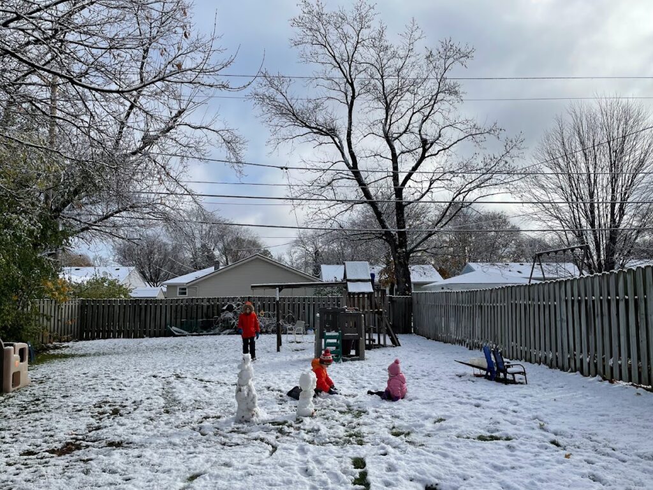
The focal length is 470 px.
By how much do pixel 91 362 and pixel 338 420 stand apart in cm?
856

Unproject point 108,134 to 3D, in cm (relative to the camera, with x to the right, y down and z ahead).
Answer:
(-263, -133, 573)

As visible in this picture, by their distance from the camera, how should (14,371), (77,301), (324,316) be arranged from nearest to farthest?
1. (14,371)
2. (324,316)
3. (77,301)

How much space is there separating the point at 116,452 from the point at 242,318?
666 centimetres

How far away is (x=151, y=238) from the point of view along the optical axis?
17000 mm

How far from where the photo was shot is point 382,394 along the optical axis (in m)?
6.97

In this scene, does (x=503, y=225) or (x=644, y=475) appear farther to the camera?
(x=503, y=225)

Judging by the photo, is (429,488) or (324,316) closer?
(429,488)

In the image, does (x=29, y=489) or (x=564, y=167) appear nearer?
(x=29, y=489)

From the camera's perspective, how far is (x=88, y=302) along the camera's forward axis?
762 inches

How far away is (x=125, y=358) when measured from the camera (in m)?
12.6

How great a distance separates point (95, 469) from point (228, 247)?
2117 inches

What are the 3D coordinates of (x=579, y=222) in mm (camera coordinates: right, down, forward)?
(10485, -952, 19688)

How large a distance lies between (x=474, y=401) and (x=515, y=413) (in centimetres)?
75

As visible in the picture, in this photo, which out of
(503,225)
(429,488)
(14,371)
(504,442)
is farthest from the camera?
(503,225)

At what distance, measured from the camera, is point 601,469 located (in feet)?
13.2

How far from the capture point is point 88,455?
4.64 meters

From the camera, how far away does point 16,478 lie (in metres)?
4.07

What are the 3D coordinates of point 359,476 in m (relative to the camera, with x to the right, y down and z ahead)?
(0.28, 1.97, 4.03)

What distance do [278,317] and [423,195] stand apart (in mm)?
13011

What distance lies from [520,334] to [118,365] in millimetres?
9216

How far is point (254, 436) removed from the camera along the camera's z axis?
205 inches

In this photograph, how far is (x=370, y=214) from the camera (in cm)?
3152
